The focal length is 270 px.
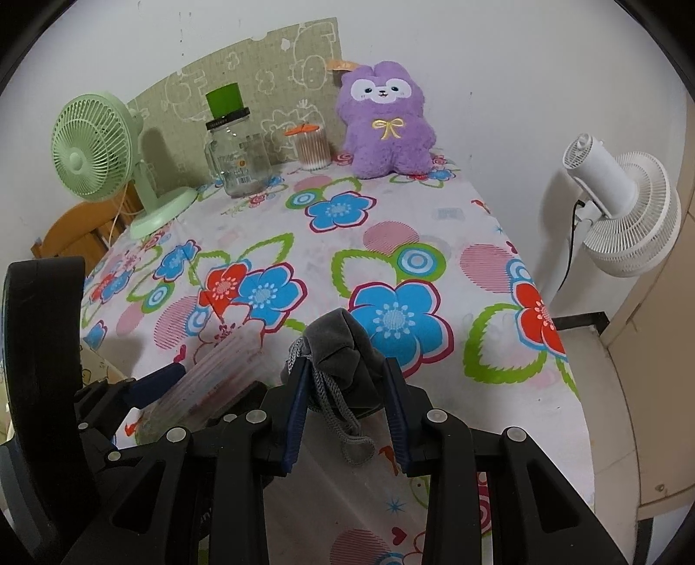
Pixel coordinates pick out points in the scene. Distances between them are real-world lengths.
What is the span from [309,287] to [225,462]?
172 mm

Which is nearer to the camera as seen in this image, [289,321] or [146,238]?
[289,321]

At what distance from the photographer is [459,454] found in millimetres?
58

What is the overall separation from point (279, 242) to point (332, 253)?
6.7 cm

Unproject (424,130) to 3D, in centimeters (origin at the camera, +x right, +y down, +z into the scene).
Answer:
(11.3, -23.9, 31.6)

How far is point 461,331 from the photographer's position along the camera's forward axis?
16.8 centimetres

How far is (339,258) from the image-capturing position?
238 mm

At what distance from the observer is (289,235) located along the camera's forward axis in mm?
279

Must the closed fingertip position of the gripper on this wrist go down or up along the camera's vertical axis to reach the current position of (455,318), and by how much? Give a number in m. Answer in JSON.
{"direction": "up", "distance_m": 0.022}

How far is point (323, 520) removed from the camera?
10.3 centimetres

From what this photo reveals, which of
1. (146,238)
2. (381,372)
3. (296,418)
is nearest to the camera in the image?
(296,418)

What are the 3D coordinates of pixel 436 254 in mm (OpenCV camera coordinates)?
(80, -38, 224)

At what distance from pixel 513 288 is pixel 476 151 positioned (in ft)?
1.301

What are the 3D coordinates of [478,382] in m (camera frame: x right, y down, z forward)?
(0.080, 0.051, 0.142)

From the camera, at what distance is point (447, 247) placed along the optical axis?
0.748ft

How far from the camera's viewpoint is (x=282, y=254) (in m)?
0.258

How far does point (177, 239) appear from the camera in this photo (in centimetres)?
33.8

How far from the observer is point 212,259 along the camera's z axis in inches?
10.92

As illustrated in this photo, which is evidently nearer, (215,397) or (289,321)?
(215,397)

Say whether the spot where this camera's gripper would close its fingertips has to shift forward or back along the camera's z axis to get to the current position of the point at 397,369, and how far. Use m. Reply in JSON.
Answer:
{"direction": "back", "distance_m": 0.024}

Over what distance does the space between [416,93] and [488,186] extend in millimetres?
275

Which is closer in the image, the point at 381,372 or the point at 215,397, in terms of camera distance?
the point at 381,372

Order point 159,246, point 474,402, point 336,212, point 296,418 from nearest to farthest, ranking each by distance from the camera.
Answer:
point 296,418 → point 474,402 → point 336,212 → point 159,246

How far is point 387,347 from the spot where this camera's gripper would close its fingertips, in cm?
4.8

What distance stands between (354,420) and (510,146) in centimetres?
57.5

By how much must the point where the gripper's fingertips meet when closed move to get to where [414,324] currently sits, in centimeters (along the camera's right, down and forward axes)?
(4.6, -1.9, 4.9)
